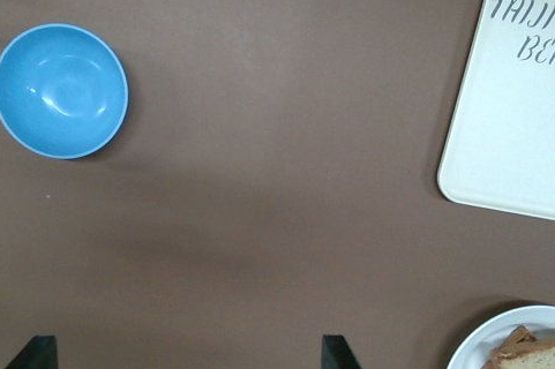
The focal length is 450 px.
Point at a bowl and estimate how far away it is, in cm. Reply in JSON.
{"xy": [60, 89], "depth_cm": 48.5}
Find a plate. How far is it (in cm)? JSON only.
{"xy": [545, 321], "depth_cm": 55.4}
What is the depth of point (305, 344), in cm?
56.6
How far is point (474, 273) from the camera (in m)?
0.562
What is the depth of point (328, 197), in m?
0.535
